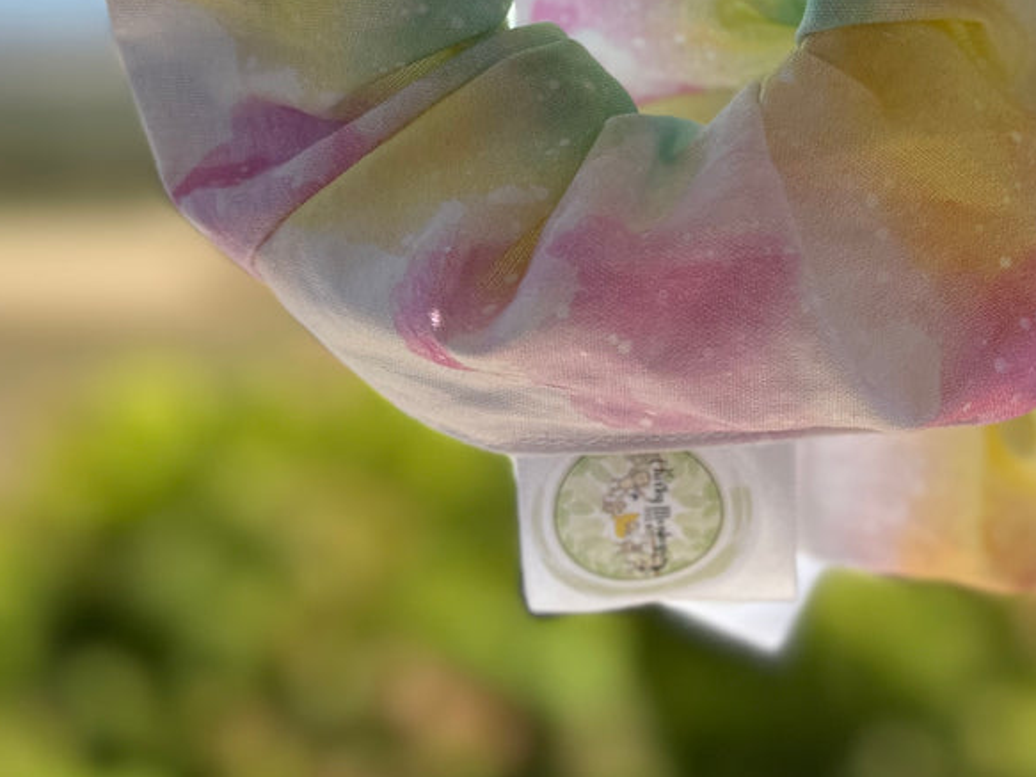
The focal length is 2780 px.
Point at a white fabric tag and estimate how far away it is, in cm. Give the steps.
Position in the image: (656, 525)
Edges: (521, 532), (795, 520)
Size in pixels = √((795 − 521)² + (532 − 520)²) = 274 px
True size ≈ 2.7 cm
Distance = focal length × true size ÷ size in pixels = 2780 × 2.7 ÷ 274 = 27.4 cm
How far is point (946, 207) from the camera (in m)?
0.247
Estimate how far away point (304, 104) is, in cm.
25.0
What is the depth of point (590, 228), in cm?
24.3
